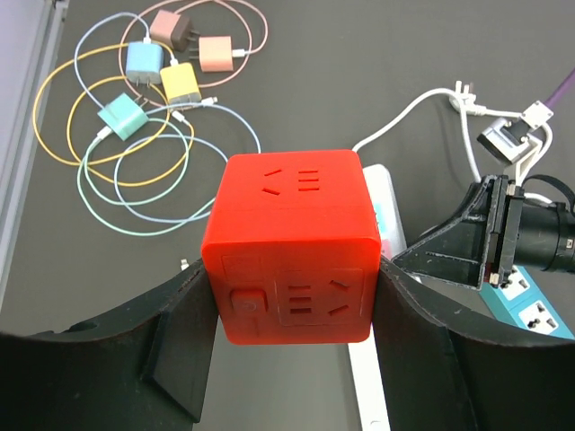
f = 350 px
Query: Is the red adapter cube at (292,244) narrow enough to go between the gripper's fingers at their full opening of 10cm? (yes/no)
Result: yes
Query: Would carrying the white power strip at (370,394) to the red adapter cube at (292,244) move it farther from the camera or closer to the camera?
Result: closer
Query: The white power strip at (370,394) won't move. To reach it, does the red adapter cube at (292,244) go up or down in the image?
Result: down
